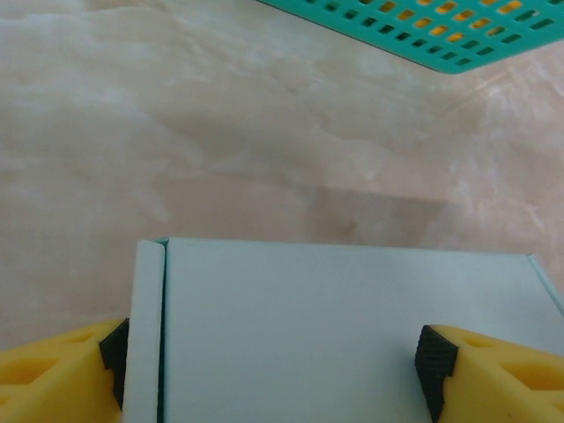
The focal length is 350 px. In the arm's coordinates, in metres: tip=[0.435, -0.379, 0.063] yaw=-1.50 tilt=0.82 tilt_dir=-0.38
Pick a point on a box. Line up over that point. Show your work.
Box: pixel (249, 332)
Spot straight below the gripper: (279, 340)
Error right in the picture ≈ -0.010 m
Error up in the picture ≈ 0.002 m
Picture right, in the arm's axes = (cos(yaw), sin(yaw)) = (cos(-1.50), sin(-1.50)) = (0.071, -0.997)
Picture up, in the arm's axes = (-sin(yaw), cos(yaw)) = (0.997, 0.071)
Move = error right × picture right + error up × picture up = -0.010 × (0.071, -0.997) + 0.002 × (0.997, 0.071) = (0.001, 0.010) m
Goal = tip + move = (0.435, -0.379) + (0.001, 0.010) = (0.436, -0.369) m
Length of the move = √(0.001² + 0.010²) = 0.010 m
Lined up to begin with (within 0.02 m)? 0.010 < 0.02, so yes
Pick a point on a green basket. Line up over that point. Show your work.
Green basket: pixel (451, 37)
Spot straight below the gripper: (279, 340)
Error right in the picture ≈ 0.097 m
Error up in the picture ≈ 0.140 m
Picture right, in the arm's axes = (cos(yaw), sin(yaw)) = (cos(-1.50), sin(-1.50)) = (0.071, -0.997)
Picture up, in the arm's axes = (-sin(yaw), cos(yaw)) = (0.997, 0.071)
Move = error right × picture right + error up × picture up = 0.097 × (0.071, -0.997) + 0.140 × (0.997, 0.071) = (0.146, -0.087) m
Goal = tip + move = (0.435, -0.379) + (0.146, -0.087) = (0.581, -0.466) m
Length of the move = √(0.146² + (-0.087)²) = 0.170 m
Lined up to begin with (within 0.02 m)? 0.170 ≥ 0.02, so no
